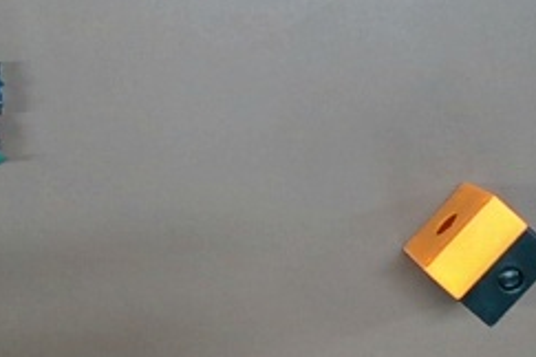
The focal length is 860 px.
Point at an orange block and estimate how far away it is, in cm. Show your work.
Pixel: (475, 225)
Edges: (430, 276), (500, 200)
Size in pixels = sqrt((500 - 430)^2 + (276 - 200)^2) = 103 px
Physical size ≈ 7.2 cm
Depth = focal length * physical size / size in pixels = 860 * 7.2 / 103 = 60.1 cm
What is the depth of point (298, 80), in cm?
65.8
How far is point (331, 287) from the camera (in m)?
0.68
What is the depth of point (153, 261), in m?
0.68
